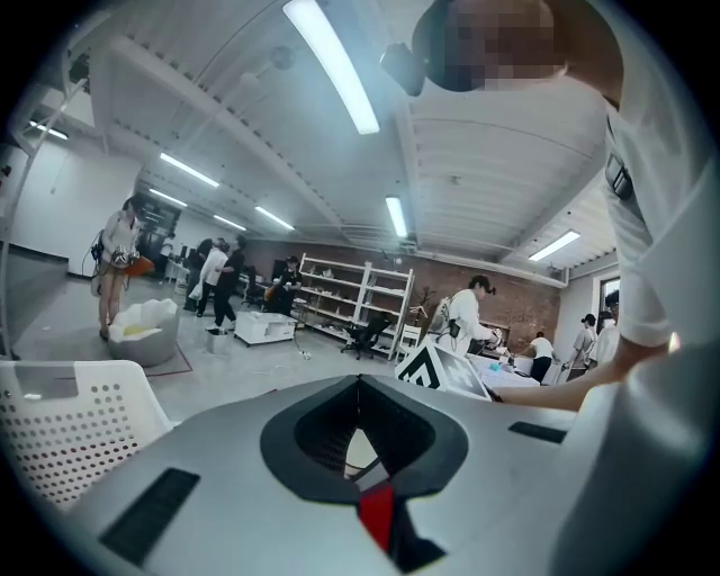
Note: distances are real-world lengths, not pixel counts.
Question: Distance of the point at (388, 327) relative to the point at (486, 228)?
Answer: 2.892 m

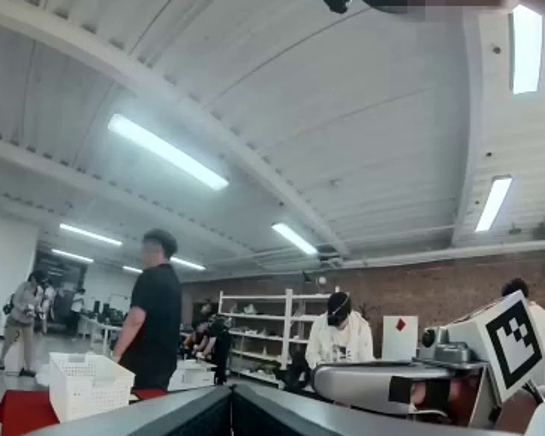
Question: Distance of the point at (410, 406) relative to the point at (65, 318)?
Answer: 7.437 m

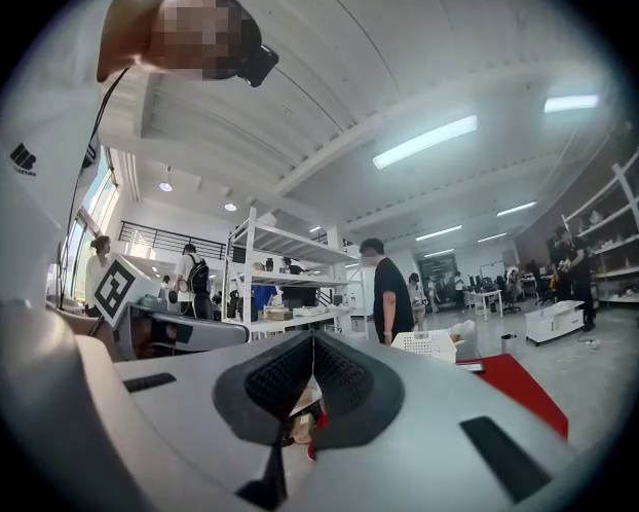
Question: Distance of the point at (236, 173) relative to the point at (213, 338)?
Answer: 2.305 m

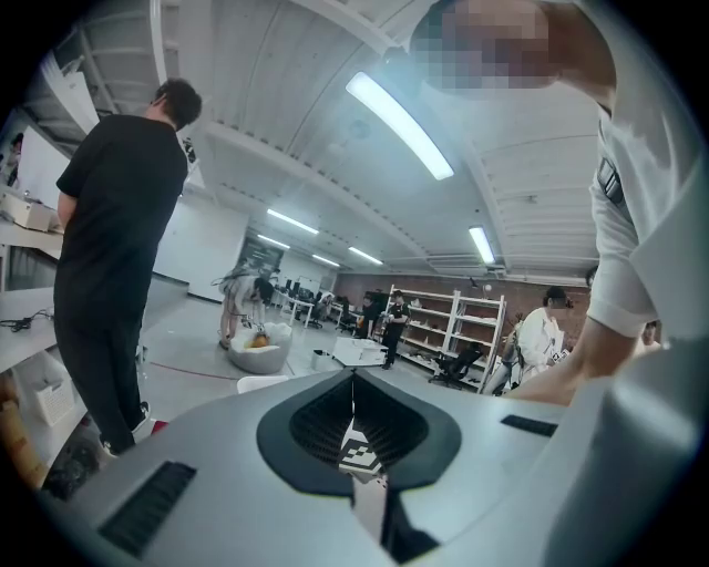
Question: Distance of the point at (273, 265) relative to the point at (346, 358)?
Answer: 4.456 m

